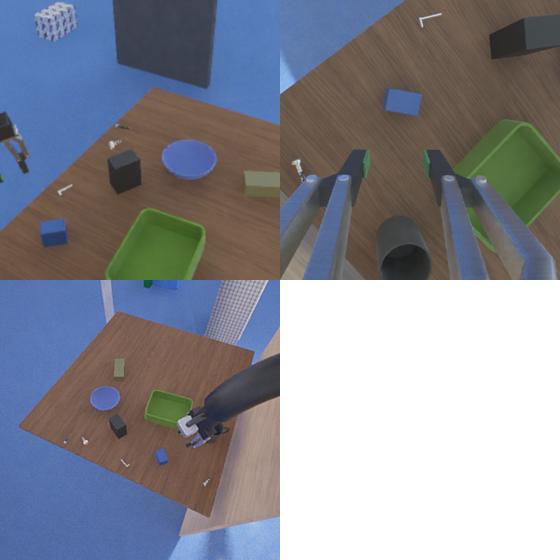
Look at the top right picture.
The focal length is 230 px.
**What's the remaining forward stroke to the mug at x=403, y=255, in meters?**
About 0.202 m along the axis.

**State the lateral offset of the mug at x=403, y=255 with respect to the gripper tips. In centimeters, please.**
Approximately 1.4 cm to the right.

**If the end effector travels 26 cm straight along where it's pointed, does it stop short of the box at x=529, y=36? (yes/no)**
No.

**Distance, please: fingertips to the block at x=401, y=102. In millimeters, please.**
203 mm.

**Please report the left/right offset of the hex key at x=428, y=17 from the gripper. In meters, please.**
About 0.053 m to the right, I think.

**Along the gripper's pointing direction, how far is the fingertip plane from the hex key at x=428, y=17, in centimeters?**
Something like 27.6 cm.

